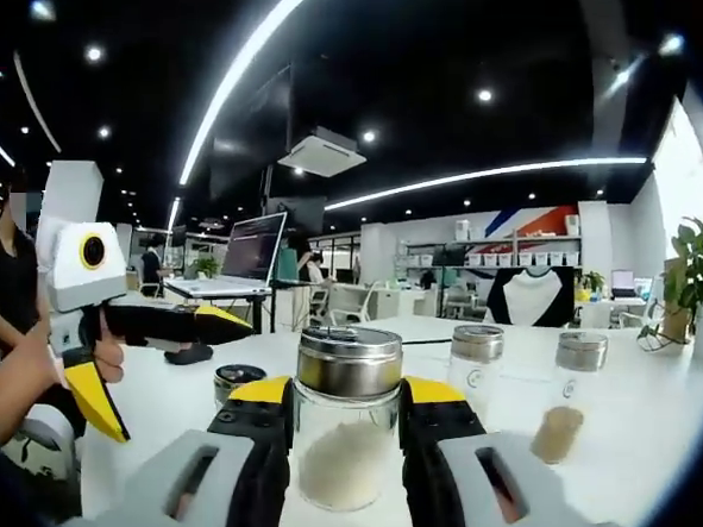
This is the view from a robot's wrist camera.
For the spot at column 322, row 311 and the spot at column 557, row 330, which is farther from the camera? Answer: I'd go with the spot at column 322, row 311.
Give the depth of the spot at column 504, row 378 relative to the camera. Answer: Approximately 1.1 feet.
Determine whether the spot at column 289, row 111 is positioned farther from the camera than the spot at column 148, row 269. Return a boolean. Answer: False
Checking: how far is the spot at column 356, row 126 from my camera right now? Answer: The camera is 10.1 feet from the spot at column 356, row 126.
